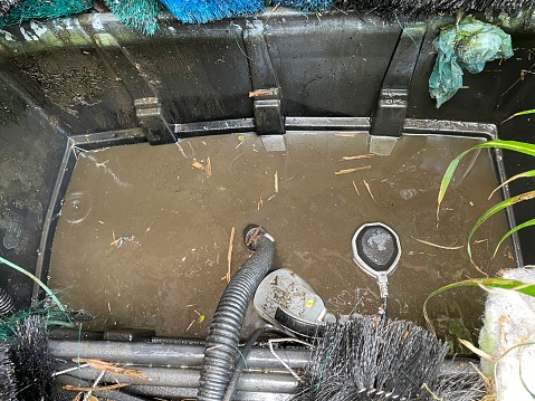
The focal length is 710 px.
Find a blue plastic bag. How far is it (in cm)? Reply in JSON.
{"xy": [465, 55], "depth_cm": 101.3}
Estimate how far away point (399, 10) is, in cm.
99.5
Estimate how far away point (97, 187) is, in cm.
121.1
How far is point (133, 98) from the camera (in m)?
1.151
